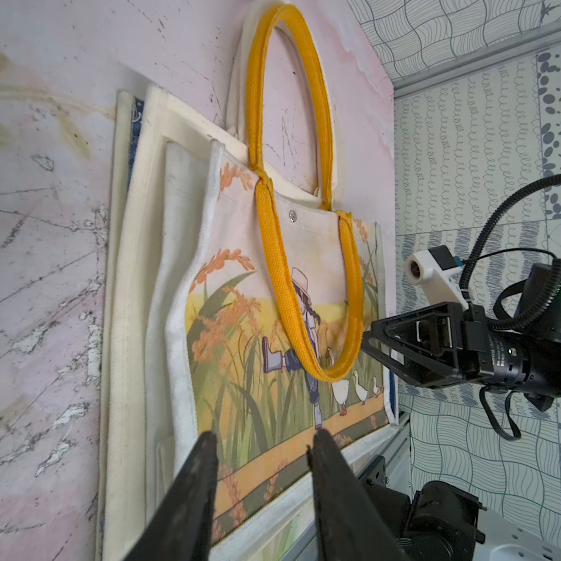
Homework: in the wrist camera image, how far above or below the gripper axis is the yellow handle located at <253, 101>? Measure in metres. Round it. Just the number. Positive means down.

-0.08

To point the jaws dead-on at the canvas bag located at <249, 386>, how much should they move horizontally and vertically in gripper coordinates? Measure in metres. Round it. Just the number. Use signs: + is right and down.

(-0.01, 0.09)

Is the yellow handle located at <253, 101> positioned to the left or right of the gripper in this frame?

left

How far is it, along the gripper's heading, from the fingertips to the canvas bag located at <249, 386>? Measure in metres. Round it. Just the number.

0.11

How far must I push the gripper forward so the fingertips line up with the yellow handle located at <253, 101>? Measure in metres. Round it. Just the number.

0.24

